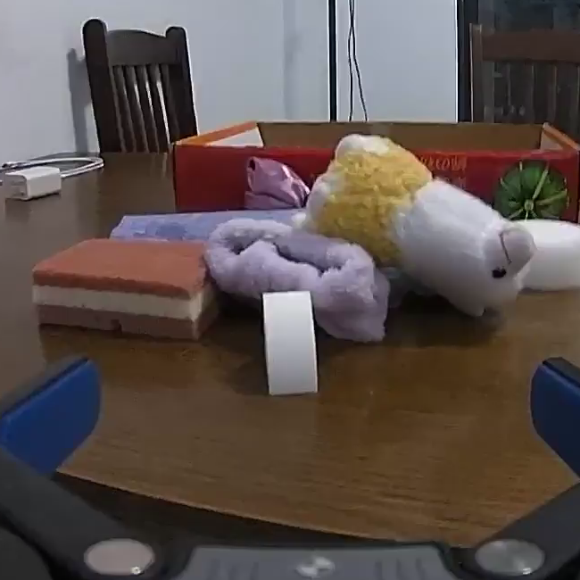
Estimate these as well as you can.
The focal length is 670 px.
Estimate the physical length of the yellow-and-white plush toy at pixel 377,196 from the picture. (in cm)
Probably 10.8 centimetres.
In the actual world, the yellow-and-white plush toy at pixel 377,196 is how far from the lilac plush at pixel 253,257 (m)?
roughly 0.067 metres
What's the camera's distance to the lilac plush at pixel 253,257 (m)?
0.320 metres from the camera.
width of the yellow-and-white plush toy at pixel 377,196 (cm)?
Around 4.8 centimetres across.
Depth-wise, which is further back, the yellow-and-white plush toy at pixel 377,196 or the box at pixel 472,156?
My answer is the box.
